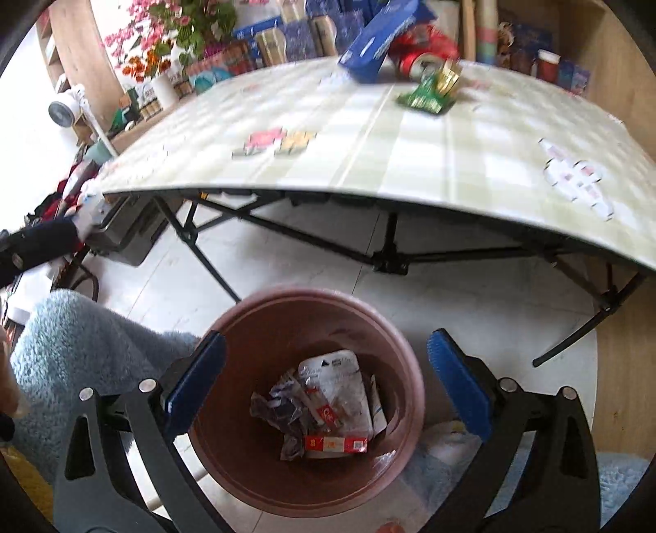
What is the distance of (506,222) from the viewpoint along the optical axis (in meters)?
0.111

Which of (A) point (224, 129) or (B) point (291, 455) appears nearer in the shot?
(A) point (224, 129)

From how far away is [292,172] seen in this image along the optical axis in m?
0.164

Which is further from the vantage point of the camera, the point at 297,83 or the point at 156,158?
the point at 297,83

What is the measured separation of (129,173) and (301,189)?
0.338 meters

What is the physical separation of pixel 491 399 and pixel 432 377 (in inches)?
20.45

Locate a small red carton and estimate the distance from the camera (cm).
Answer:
(335,443), 29.2 cm

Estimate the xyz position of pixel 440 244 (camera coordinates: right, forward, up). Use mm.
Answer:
(335, 703, 54)

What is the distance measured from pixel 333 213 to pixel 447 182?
733mm

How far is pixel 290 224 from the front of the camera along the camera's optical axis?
0.862 meters

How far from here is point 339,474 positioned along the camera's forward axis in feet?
0.856

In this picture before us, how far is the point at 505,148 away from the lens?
0.148 m

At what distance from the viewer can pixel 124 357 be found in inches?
9.29

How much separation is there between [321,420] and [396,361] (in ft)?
0.664

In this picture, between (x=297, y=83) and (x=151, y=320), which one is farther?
(x=151, y=320)

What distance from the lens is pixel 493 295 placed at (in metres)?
0.570

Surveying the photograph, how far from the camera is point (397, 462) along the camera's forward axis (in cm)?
16.6

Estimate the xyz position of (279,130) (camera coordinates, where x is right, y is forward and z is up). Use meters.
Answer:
(-0.048, 0.218, 0.128)
